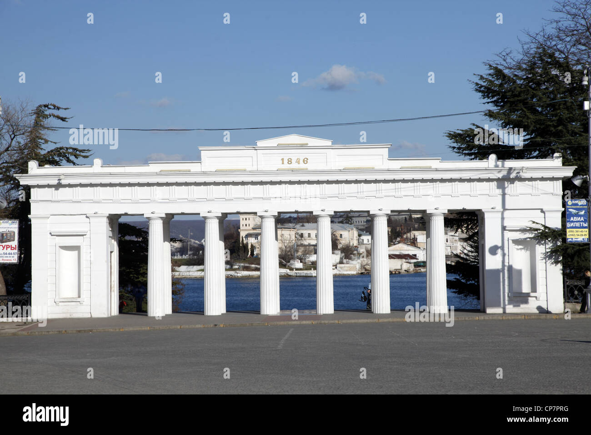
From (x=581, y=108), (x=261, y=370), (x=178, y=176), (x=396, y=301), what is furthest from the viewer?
(x=396, y=301)

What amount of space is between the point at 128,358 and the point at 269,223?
52.9 ft

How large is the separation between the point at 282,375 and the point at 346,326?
13775mm

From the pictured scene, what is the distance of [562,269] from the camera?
3144 centimetres

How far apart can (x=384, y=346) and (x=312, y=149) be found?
15464 millimetres

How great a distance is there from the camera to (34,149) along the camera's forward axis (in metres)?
47.2

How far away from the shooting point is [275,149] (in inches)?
1264

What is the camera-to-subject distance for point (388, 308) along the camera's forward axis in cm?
3212

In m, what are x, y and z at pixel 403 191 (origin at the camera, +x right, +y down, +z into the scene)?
(5.08, -1.23, 32.06)

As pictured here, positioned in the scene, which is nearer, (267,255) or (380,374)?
(380,374)

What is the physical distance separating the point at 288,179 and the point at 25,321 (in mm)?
13402

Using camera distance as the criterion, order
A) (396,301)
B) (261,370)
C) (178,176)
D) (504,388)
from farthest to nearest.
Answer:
1. (396,301)
2. (178,176)
3. (261,370)
4. (504,388)

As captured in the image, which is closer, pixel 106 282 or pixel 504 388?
pixel 504 388

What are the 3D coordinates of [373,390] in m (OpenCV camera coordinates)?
(1.29, 2.86, 11.23)

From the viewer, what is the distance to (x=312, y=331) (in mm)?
24094

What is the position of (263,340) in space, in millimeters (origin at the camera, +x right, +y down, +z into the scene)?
(-987, 3785, 20906)

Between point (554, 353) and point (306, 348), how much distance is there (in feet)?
20.6

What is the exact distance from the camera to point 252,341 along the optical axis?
20812mm

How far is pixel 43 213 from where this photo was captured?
3164cm

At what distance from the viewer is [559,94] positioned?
139ft

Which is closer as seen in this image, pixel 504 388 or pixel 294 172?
pixel 504 388

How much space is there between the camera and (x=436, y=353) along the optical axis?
1641cm

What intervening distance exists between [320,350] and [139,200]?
17011mm
